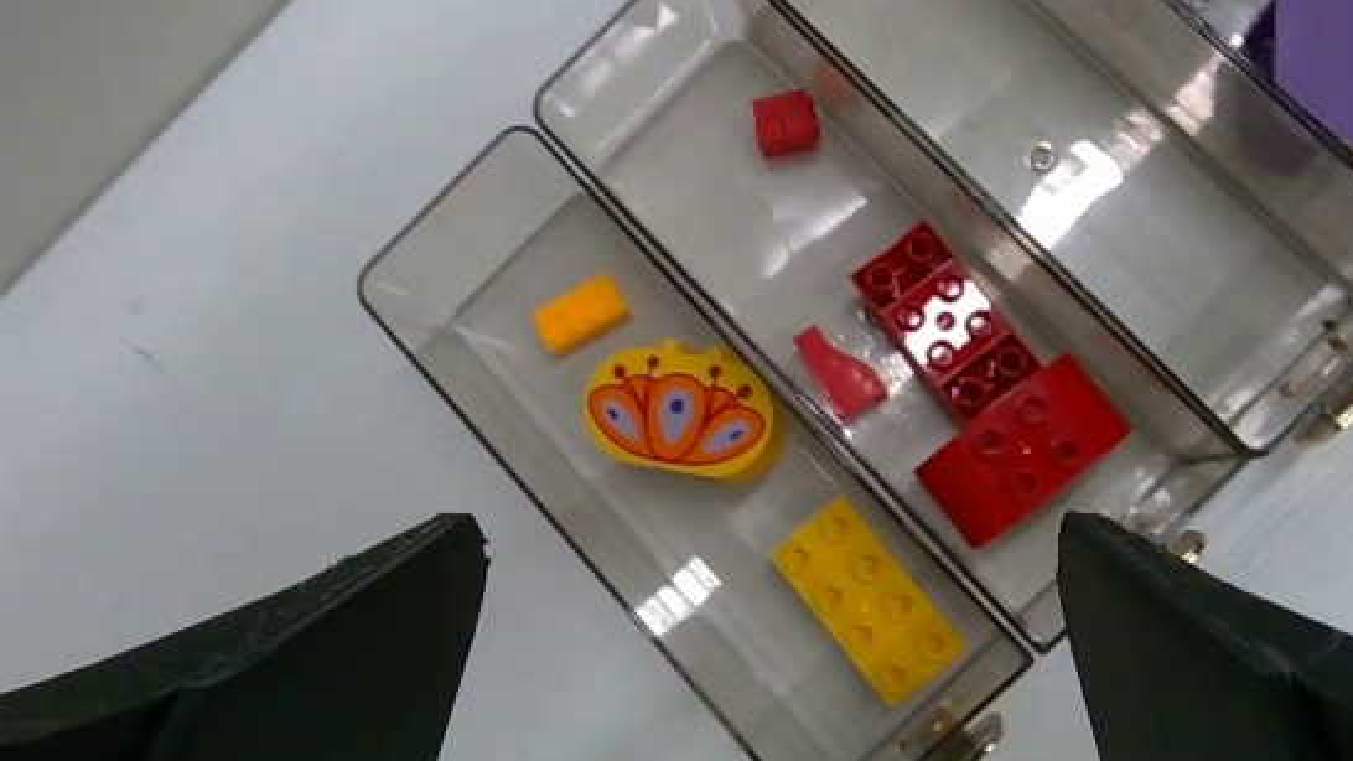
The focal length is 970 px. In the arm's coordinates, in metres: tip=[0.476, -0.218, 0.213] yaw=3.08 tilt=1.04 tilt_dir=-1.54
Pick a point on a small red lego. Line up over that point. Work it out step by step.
Small red lego: at (851, 382)
Where the gripper would land: (863, 553)
Error right in the image: about -0.004 m
Error up in the image: about 0.057 m
Image right, in the arm's axes = (cos(yaw), sin(yaw)) = (cos(3.08), sin(3.08)) = (-0.998, 0.062)
Image up, in the arm's axes = (-sin(yaw), cos(yaw)) = (-0.062, -0.998)
Move = error right * image right + error up * image up = -0.004 * (-0.998, 0.062) + 0.057 * (-0.062, -0.998) = (0.000, -0.057) m
Target = tip + move = (0.476, -0.218) + (0.000, -0.057) = (0.476, -0.275) m
Length of the move = sqrt(0.000^2 + (-0.057)^2) = 0.057 m
Already lined up (within 0.02 m)? 0.057 >= 0.02, so no
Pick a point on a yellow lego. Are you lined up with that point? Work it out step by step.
Yellow lego: at (833, 561)
Where the gripper would land: (863, 553)
Error right in the image: about -0.010 m
Error up in the image: about -0.002 m
Image right, in the arm's axes = (cos(yaw), sin(yaw)) = (cos(3.08), sin(3.08)) = (-0.998, 0.062)
Image up, in the arm's axes = (-sin(yaw), cos(yaw)) = (-0.062, -0.998)
Move = error right * image right + error up * image up = -0.010 * (-0.998, 0.062) + (-0.002) * (-0.062, -0.998) = (0.010, 0.001) m
Target = tip + move = (0.476, -0.218) + (0.010, 0.001) = (0.486, -0.217) m
Length of the move = sqrt(0.010^2 + 0.001^2) = 0.010 m
Lined up (within 0.02 m)? 0.010 < 0.02, so yes
